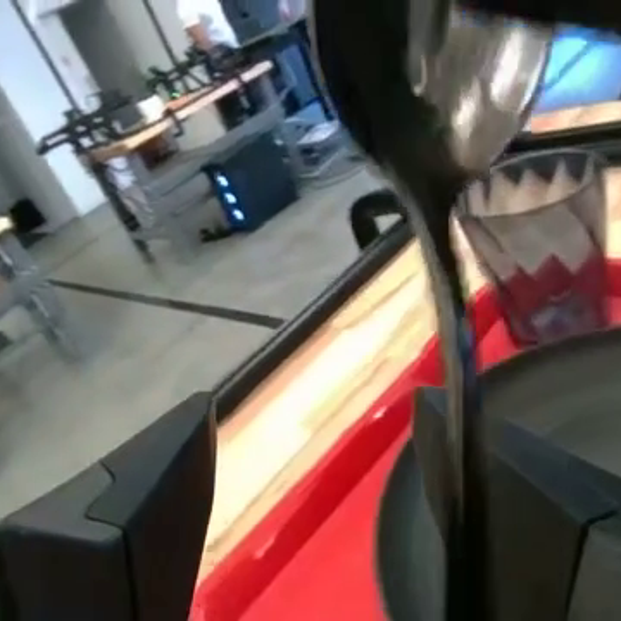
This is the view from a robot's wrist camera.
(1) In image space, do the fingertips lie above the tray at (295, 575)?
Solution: Yes.
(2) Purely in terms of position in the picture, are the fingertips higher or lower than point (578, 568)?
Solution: Higher.
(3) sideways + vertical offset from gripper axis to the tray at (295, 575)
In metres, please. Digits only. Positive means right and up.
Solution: +0.010, -0.199
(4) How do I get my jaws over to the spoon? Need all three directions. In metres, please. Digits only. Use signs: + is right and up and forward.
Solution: +0.017, +0.062, -0.003
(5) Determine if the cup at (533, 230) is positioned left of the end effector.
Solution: No.
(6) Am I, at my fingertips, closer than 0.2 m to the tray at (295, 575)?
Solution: No.
